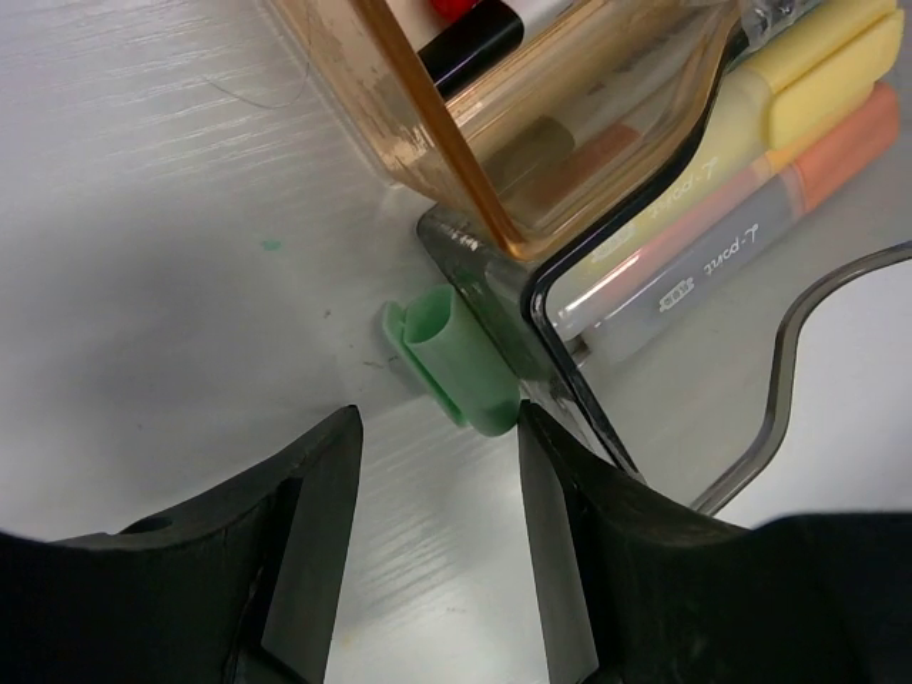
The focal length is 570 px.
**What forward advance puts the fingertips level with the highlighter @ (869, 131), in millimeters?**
72 mm

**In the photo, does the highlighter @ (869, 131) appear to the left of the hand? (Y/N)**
N

